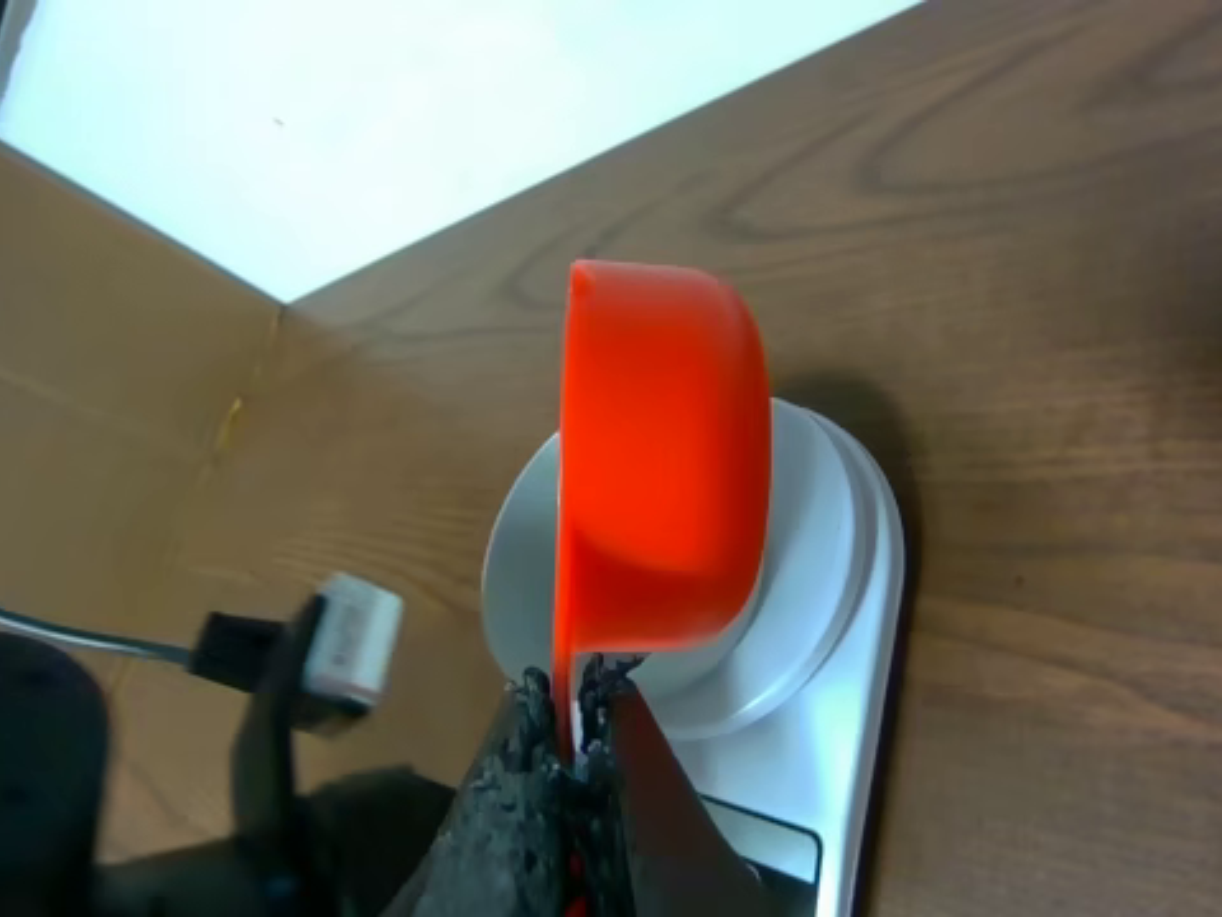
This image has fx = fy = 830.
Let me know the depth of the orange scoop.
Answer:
9.1cm
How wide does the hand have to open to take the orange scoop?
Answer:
2.5cm
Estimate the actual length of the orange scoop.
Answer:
4.8cm
